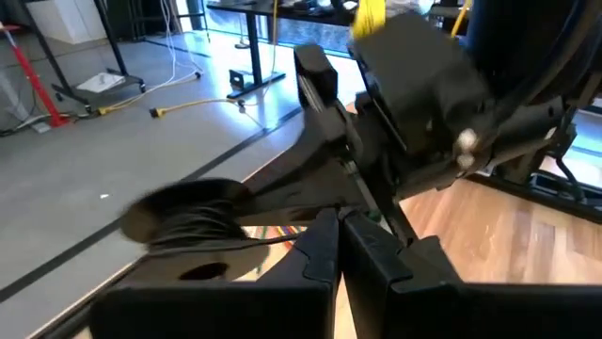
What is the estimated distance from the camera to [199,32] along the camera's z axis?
4476 mm

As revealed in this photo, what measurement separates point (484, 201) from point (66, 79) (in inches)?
131.88

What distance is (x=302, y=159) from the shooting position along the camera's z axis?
17.0 cm

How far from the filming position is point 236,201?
16.3 centimetres

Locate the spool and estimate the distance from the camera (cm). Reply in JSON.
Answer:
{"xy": [188, 216], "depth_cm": 14.2}

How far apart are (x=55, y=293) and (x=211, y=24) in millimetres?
3926

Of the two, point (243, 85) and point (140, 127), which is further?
point (243, 85)

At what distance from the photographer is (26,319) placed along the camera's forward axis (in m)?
1.171

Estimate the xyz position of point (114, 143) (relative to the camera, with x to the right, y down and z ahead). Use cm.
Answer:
(-139.4, -21.1, 222.2)

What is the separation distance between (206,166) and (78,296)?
0.970 metres

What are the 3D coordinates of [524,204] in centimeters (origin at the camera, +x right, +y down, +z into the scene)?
(36.5, 5.4, 49.8)

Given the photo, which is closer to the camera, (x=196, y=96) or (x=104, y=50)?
(x=196, y=96)

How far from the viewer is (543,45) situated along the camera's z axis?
0.437ft

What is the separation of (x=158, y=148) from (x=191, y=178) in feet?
1.615

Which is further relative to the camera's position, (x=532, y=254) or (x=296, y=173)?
(x=532, y=254)

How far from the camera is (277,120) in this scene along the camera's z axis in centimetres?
250.3

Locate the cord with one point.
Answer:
(268, 242)

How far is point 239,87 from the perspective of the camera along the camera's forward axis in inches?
117.50

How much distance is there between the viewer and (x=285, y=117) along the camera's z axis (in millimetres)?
2552
